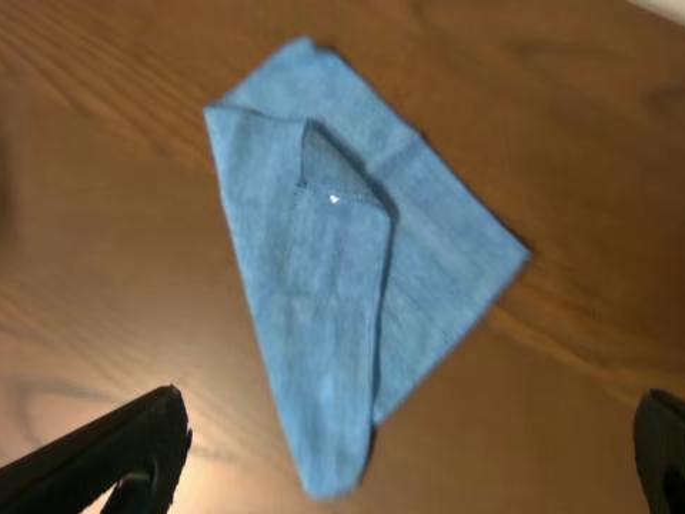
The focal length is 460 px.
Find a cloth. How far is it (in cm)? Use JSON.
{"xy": [381, 259], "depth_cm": 38.2}
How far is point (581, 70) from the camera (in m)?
0.423
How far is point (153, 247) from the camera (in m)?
0.385
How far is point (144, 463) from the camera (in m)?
0.082
